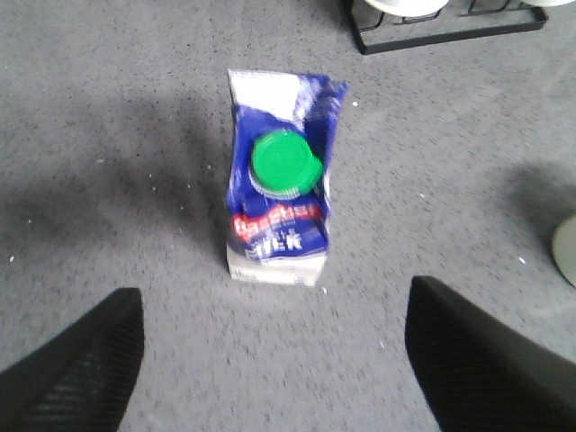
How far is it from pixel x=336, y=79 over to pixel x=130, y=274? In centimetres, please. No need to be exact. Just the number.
30
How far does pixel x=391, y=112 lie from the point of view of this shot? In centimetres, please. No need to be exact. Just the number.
49
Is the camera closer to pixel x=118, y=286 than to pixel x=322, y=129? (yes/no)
No.
